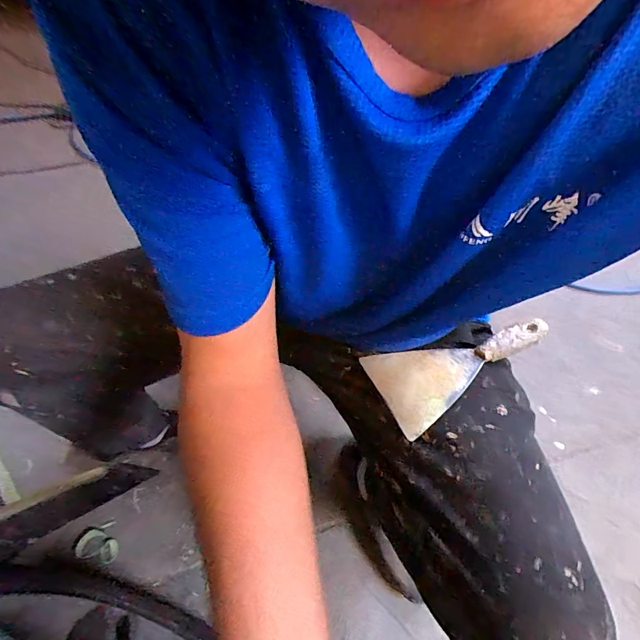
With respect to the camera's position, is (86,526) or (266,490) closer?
(266,490)

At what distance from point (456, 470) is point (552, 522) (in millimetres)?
80

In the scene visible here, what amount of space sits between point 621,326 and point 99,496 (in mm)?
1127

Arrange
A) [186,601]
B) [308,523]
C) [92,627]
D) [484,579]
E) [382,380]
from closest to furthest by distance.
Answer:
[308,523] < [484,579] < [382,380] < [92,627] < [186,601]

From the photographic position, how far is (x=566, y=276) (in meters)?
0.22

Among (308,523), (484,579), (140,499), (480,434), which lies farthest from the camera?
(140,499)

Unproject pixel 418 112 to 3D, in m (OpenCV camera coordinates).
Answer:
(0.046, -0.096, 0.173)

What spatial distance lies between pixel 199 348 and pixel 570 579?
0.32m

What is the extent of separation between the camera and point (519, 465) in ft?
1.09

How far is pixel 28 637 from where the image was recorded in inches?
18.20

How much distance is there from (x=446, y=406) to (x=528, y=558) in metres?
0.14

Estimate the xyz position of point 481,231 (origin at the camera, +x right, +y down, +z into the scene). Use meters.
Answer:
(0.089, -0.049, 0.205)

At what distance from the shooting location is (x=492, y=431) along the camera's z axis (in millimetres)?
354

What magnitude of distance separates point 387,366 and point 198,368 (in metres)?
0.22

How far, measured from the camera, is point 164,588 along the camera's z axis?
67.9 cm

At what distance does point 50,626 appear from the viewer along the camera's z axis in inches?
19.22

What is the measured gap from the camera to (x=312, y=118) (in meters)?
0.18

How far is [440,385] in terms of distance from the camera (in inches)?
15.64

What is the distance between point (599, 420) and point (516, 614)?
0.69 m

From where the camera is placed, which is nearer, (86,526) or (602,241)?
(602,241)

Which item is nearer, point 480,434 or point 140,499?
point 480,434

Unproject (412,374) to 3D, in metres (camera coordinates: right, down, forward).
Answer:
(0.101, 0.060, 0.409)

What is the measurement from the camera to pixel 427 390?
394 mm
